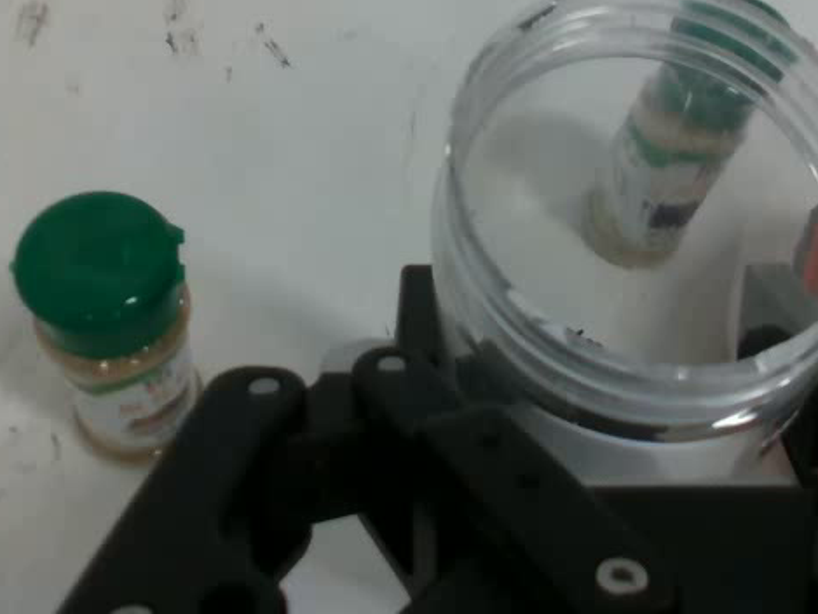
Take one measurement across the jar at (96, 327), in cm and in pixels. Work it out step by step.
Real size ≈ 3.6 cm
Edge pixels: (36, 335), (189, 316)
Apparent size = √((189 - 36)² + (335 - 316)²) = 154 px
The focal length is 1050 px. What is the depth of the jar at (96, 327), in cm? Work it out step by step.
Distance = focal length · real size / apparent size = 1050 · 3.6 / 154 = 24.5 cm
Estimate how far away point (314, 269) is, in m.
0.36
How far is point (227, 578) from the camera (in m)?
0.10
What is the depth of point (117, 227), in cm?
25.1
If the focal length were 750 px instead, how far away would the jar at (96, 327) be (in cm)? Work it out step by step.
Distance = focal length · real size / apparent size = 750 · 3.6 / 154 = 17.5 cm
